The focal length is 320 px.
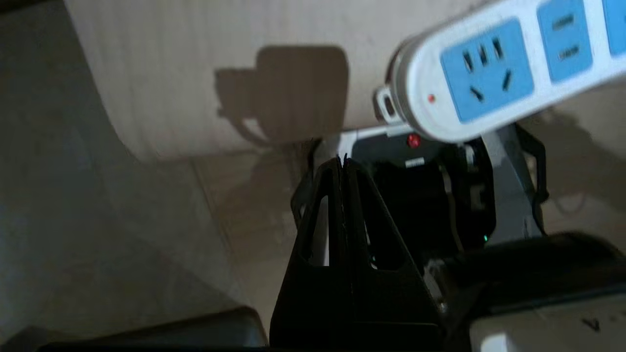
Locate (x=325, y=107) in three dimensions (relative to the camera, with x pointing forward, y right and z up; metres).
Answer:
(0.169, 0.008, 0.038)

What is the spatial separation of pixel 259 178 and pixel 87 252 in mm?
578

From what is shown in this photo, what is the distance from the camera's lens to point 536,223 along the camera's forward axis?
2.052ft

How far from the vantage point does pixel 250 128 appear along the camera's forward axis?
17.4cm

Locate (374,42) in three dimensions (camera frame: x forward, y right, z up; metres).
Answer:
(0.151, 0.030, 0.066)

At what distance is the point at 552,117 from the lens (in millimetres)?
807

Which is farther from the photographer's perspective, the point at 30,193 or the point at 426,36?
the point at 30,193

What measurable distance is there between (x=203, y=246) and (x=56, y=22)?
67.1cm

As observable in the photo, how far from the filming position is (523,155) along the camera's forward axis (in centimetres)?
65.9

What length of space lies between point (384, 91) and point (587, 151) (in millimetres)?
966

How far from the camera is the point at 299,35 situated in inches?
5.82

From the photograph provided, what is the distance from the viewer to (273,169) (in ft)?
2.85

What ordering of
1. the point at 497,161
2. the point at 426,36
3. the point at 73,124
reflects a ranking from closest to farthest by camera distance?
the point at 426,36
the point at 497,161
the point at 73,124

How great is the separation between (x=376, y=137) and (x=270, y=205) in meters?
0.39

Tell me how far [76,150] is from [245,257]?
548 mm

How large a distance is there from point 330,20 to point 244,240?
2.820 ft

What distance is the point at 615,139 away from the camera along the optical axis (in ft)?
2.70

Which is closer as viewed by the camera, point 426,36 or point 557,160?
point 426,36

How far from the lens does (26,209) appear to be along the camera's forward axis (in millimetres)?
907

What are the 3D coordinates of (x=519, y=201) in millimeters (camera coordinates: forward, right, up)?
(679, 447, -46)

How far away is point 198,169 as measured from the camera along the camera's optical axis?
0.87 metres

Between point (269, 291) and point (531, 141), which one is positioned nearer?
point (531, 141)

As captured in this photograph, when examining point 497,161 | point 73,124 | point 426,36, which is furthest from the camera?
point 73,124
